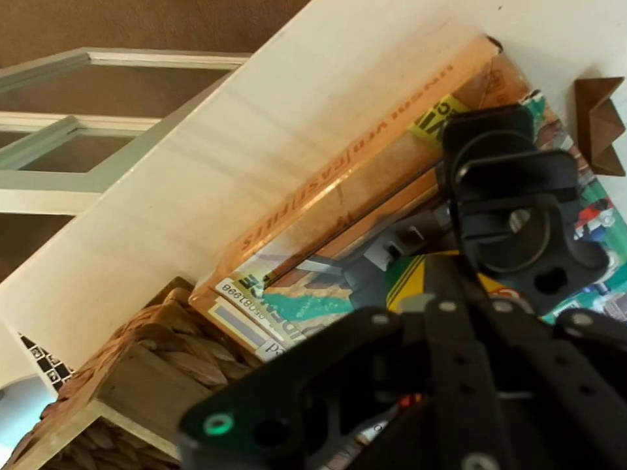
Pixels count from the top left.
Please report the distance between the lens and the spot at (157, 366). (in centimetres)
31.1 cm
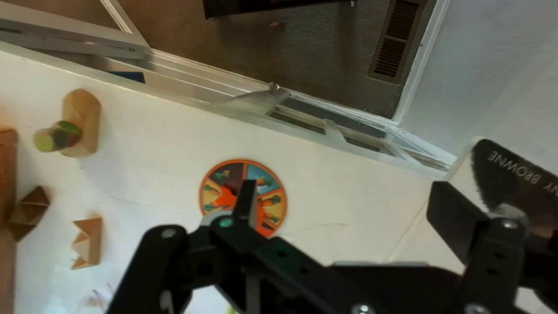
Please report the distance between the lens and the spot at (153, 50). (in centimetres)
133.4 cm
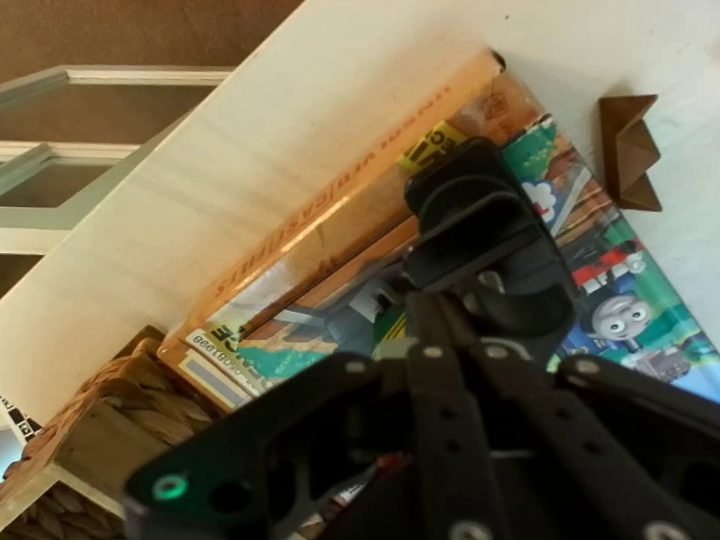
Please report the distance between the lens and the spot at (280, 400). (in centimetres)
10.7 cm
